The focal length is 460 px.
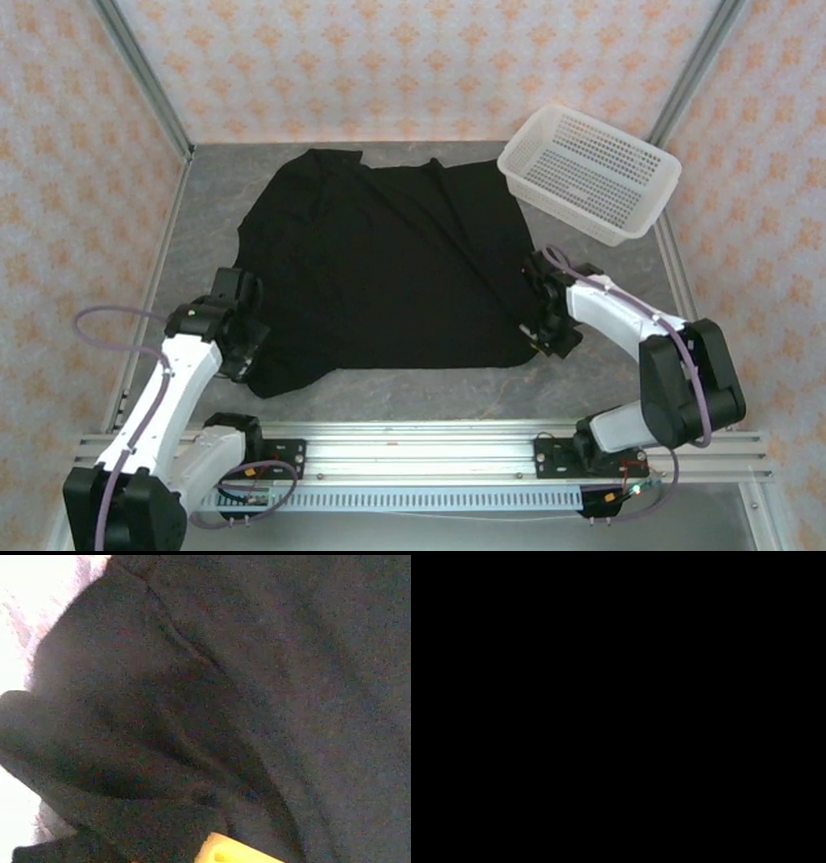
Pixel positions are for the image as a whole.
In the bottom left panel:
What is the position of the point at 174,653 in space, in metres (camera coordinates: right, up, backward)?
(-0.011, 0.019, -0.159)

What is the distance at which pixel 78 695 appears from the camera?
0.155 metres

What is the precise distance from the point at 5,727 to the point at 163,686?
0.054m

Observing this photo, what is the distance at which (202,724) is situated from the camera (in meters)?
0.163

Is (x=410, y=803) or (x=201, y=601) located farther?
(x=410, y=803)

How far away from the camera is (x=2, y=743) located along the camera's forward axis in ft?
0.494

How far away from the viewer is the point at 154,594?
153mm

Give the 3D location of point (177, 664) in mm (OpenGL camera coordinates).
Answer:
(-10, 16, -159)

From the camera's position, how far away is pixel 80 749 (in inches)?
5.93

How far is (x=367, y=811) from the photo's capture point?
18.6 cm

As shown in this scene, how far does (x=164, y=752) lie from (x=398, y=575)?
0.106 meters

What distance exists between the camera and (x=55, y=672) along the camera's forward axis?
0.153 m

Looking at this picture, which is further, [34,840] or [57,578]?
[34,840]

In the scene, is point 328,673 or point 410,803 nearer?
point 328,673

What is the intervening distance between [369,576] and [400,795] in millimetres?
88

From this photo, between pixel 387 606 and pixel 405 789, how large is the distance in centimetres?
7.3

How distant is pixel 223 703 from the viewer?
16.3 centimetres
